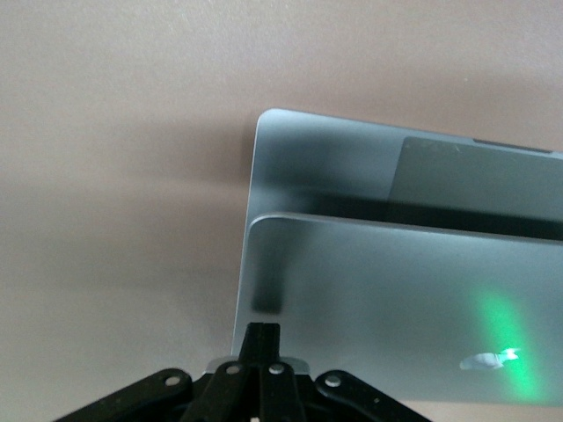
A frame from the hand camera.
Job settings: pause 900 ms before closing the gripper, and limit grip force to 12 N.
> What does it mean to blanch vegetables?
Boiling briefly, then cooling in ice water
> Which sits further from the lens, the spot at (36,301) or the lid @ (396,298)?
the spot at (36,301)
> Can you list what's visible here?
A partly open grey laptop, a pale surface beneath it, and a black gripper at the bottom edge.
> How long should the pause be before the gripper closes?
The pause should be 900 ms before the gripper closes.
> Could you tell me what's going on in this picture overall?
A silvery-grey laptop sits partly open on a plain, pale beige surface, and it runs out of view on the right. A black gripper reaches in from the bottom of the view. A green glow and a small bright reflection show on the laptop's lid.
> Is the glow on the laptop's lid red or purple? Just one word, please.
Green
